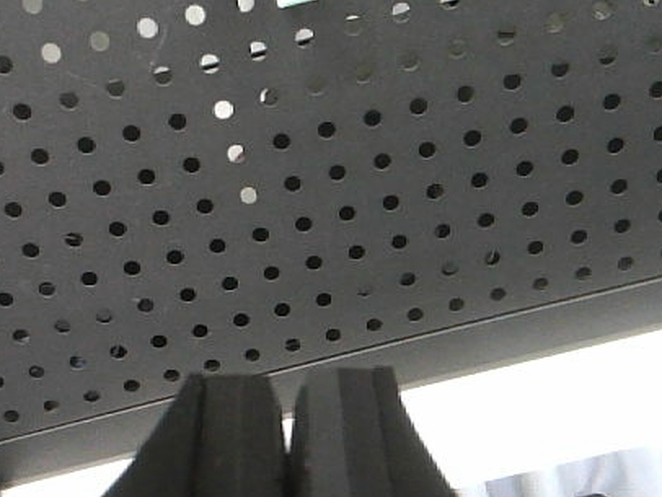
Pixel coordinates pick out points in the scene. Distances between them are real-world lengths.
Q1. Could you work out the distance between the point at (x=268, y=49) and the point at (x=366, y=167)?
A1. 5.3 centimeters

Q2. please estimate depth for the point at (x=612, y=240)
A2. 30.1 centimeters

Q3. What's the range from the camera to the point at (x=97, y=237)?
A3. 27.6 centimeters

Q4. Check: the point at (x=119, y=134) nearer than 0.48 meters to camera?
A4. yep

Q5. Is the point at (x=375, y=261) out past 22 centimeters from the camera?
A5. yep

